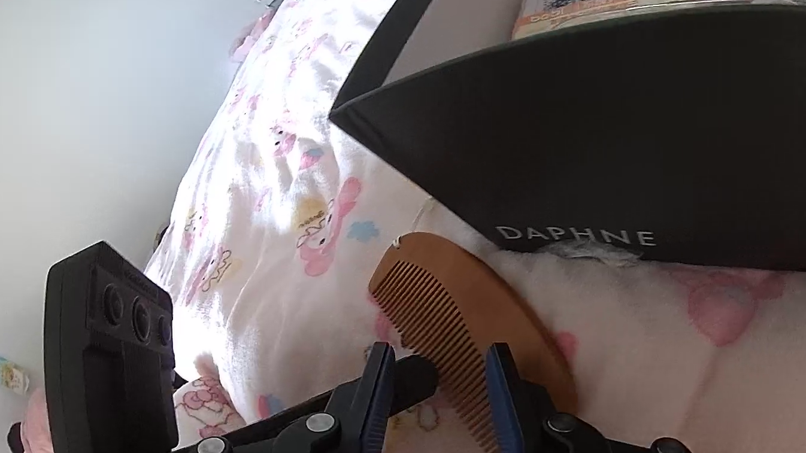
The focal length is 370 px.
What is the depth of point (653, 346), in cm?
10.5
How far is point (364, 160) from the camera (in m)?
0.270
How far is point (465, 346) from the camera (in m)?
0.137
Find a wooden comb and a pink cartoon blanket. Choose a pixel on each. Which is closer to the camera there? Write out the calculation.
Wooden comb: pixel (448, 305), depth ≈ 14.5 cm
Pink cartoon blanket: pixel (654, 364), depth ≈ 10.2 cm
Depths: 10.2 < 14.5
Closer: pink cartoon blanket
